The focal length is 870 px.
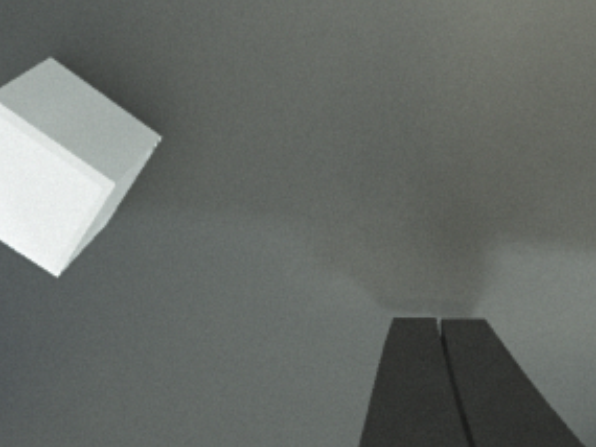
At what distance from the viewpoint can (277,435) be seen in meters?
0.163

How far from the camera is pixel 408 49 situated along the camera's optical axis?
0.124 m

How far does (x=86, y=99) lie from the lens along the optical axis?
0.440ft

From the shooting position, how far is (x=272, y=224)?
0.142 m

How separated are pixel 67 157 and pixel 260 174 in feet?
0.098

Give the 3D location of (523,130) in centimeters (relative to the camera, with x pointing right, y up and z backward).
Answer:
(3.3, 1.3, -12.5)

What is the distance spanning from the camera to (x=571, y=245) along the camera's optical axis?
0.131 m

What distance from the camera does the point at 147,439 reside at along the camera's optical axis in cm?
17.0

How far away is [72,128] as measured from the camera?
12.7cm

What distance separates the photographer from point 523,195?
129mm

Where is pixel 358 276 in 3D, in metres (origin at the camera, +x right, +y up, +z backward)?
(0.010, -0.009, -0.143)
